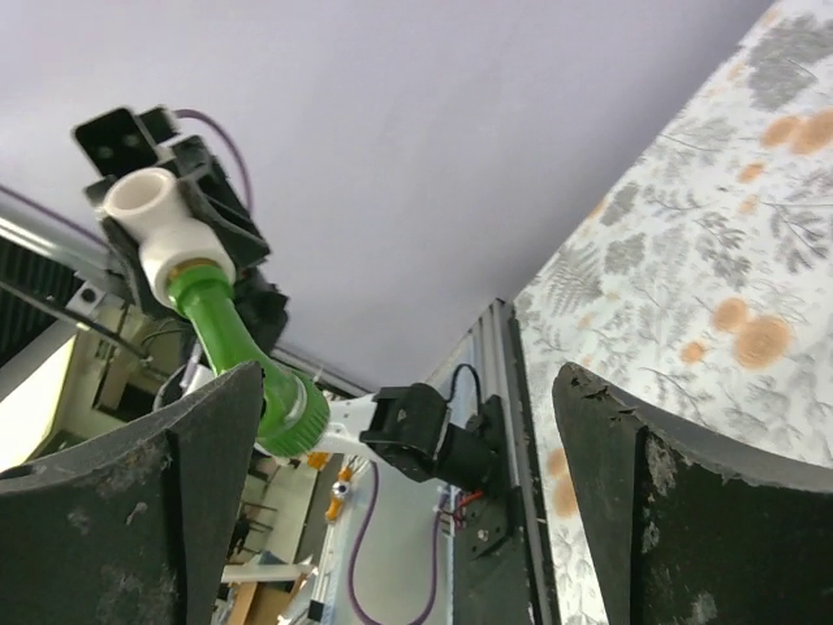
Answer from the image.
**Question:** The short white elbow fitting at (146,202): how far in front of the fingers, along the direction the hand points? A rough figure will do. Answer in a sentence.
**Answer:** Projected onto the approach axis, the distance from the fingertips to the short white elbow fitting at (146,202) comes to 5 in.

